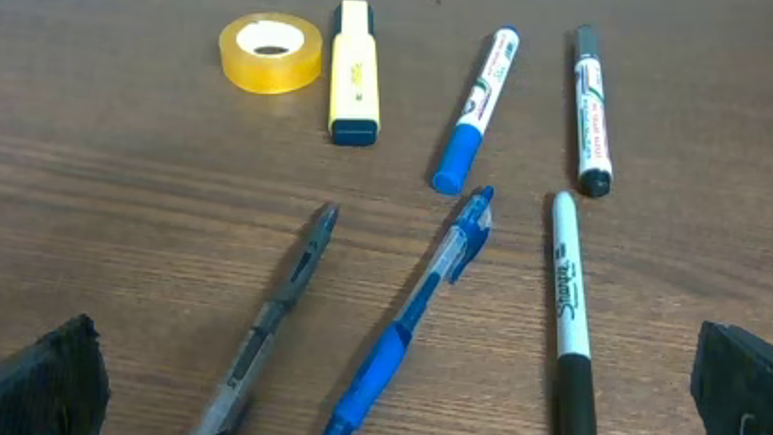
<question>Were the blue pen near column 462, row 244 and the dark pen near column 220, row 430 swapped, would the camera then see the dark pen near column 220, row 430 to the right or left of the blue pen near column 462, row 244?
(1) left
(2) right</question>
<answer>2</answer>
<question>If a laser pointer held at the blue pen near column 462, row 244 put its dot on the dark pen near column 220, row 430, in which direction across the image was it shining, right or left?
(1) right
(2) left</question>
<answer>2</answer>
